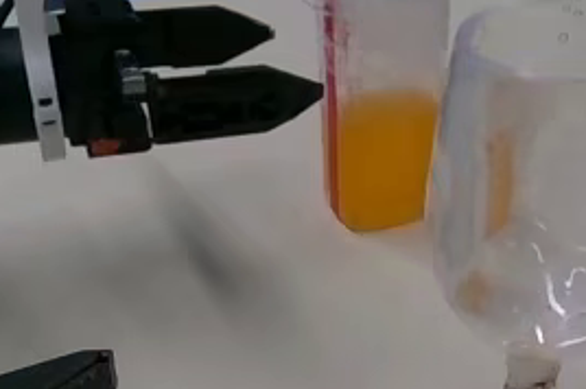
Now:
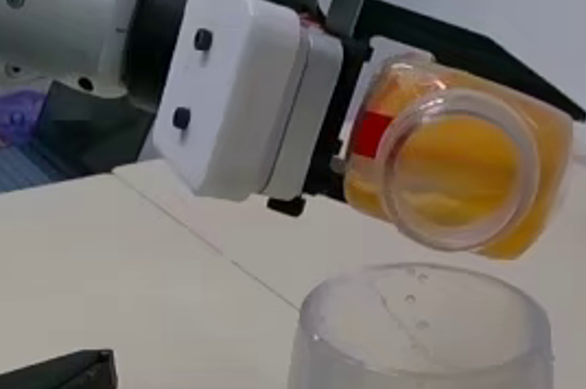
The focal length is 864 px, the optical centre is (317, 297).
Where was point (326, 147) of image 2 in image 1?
moved
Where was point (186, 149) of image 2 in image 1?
moved
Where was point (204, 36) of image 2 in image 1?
moved
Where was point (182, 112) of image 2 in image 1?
moved
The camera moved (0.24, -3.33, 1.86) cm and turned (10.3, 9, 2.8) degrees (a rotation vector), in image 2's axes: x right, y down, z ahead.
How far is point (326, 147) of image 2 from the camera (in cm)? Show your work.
Same point in image 1: it moved, so can't triangulate
Depth ≈ 23.9 cm
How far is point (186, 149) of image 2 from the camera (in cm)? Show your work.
Same point in image 1: it moved, so can't triangulate
Depth ≈ 22.7 cm
